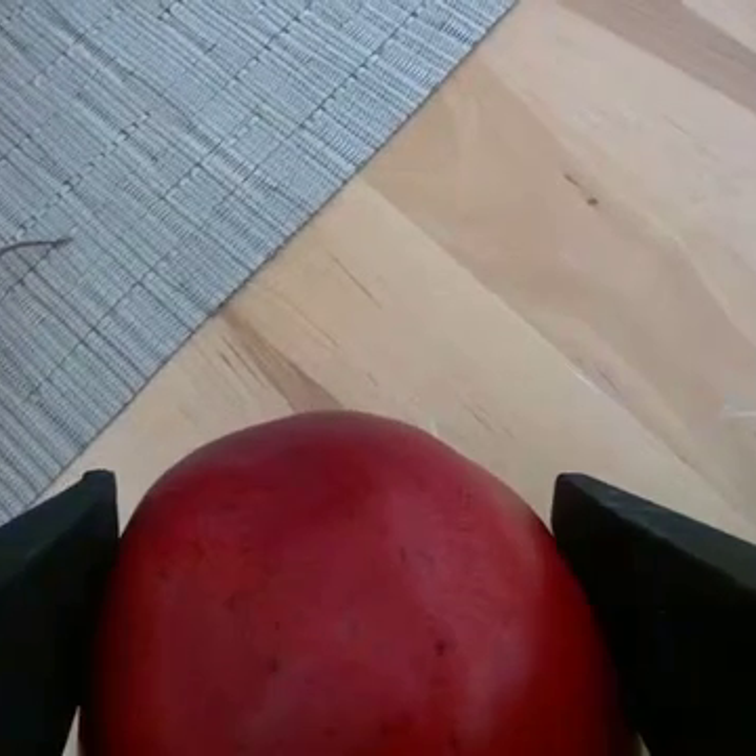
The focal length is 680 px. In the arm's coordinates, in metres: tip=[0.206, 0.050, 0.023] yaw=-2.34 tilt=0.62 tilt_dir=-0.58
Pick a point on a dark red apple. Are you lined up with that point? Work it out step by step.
Dark red apple: pixel (351, 589)
Where the gripper would land if lowered straight down: (349, 497)
Gap right in the picture ≈ 0.001 m
Gap up in the picture ≈ -0.013 m
Picture right, in the arm's axes = (cos(yaw), sin(yaw)) = (cos(-2.34), sin(-2.34)) = (-0.696, -0.718)
Picture up, in the arm's axes = (-sin(yaw), cos(yaw)) = (0.718, -0.696)
Move = gap right · picture right + gap up · picture up = 0.001 · (-0.696, -0.718) + (-0.013) · (0.718, -0.696) = (-0.010, 0.008) m
Goal = tip + move = (0.206, 0.050) + (-0.010, 0.008) = (0.196, 0.058) m
Length of the move = √((-0.010)² + 0.008²) = 0.013 m
Lined up (within 0.02 m)? 0.013 < 0.02, so yes
